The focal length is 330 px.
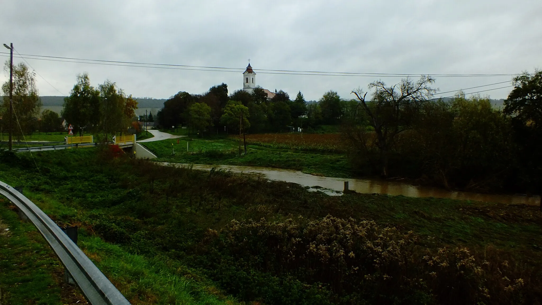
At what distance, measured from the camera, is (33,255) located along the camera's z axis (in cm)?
529

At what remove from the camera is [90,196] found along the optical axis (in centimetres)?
1473

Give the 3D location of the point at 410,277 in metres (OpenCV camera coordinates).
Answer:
(3.17, 2.83, 7.39)

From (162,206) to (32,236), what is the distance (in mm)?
6954

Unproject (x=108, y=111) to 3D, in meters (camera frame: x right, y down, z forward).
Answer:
(-17.11, -4.35, 34.25)

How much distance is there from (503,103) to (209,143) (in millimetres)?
50054

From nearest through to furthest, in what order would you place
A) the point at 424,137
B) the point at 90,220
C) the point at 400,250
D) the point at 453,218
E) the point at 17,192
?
the point at 17,192 → the point at 400,250 → the point at 90,220 → the point at 453,218 → the point at 424,137

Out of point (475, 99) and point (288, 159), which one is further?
point (288, 159)

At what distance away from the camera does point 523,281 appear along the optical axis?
23.5 ft

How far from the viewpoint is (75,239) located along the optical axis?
446 cm

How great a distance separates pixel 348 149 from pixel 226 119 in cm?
4498

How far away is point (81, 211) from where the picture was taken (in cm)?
1133

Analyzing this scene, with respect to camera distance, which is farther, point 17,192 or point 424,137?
point 424,137

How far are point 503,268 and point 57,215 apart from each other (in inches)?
474

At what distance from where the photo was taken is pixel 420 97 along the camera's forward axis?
102ft

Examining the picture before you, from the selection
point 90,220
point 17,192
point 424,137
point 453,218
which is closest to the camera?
point 17,192

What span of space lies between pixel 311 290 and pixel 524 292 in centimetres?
450

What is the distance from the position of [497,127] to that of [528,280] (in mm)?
23824

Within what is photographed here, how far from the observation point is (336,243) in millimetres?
8336

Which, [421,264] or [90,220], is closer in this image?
[421,264]

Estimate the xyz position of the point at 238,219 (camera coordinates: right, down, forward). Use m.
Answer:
(-1.13, 2.32, 11.32)

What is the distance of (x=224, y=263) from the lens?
26.6 feet

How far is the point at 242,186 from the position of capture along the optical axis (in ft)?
62.3
